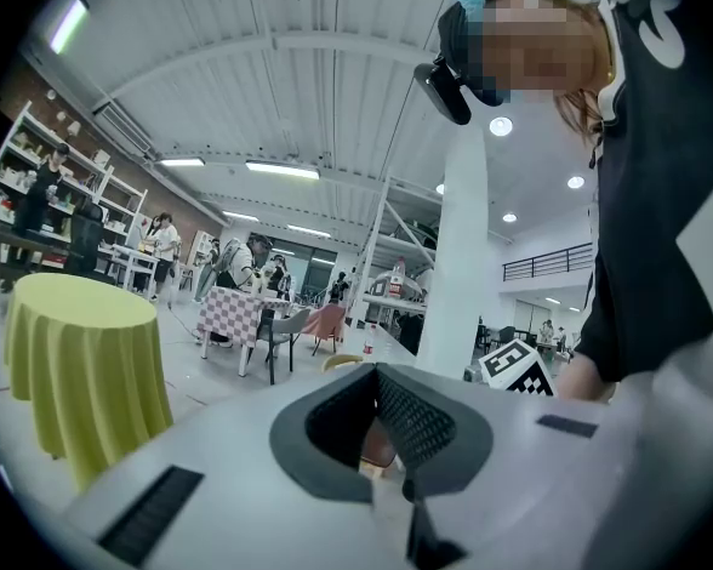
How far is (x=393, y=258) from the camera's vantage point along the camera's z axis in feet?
5.556

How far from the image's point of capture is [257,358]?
206.6 centimetres

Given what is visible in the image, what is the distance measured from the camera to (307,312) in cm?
187.0

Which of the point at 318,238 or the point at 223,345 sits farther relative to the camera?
the point at 318,238

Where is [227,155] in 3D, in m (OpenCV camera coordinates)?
(-2.369, -2.271, 2.498)

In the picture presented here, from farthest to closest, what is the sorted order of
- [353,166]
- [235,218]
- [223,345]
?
[235,218] → [353,166] → [223,345]

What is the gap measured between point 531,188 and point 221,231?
946.7 centimetres

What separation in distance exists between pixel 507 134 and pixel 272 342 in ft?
18.701

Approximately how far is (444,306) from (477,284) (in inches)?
9.57

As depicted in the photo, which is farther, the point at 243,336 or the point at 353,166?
the point at 353,166

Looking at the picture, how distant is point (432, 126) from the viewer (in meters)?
1.474

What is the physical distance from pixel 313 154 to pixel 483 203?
248.0cm

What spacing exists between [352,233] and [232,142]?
3.289 m

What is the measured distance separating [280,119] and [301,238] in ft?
11.115

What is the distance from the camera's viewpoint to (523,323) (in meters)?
6.082

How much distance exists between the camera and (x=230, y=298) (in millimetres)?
1605

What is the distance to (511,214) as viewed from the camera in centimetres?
509.0

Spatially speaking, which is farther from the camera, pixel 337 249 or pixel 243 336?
pixel 337 249

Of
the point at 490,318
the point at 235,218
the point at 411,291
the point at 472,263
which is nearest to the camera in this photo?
the point at 472,263

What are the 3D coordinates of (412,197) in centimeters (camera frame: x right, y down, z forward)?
(44.4, -70.3, 132.3)

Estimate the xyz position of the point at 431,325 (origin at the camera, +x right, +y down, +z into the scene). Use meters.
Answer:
(0.462, 0.258, 1.077)

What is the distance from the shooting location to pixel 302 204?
4.094 meters

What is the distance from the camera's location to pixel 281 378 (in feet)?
5.752
